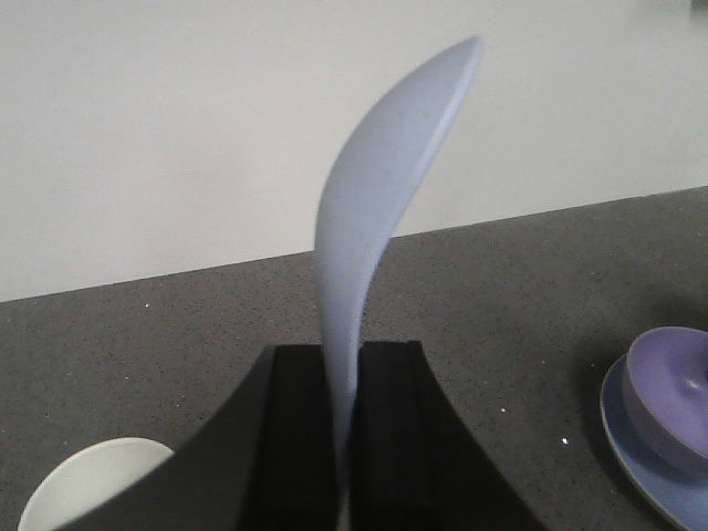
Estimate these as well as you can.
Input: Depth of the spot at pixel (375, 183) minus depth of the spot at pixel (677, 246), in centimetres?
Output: -61.0
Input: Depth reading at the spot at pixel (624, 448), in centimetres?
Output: 44.3
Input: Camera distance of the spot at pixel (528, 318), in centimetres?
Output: 60.3
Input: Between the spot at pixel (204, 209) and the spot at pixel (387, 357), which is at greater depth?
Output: spot at pixel (204, 209)
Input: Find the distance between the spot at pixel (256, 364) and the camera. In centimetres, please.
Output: 10.5
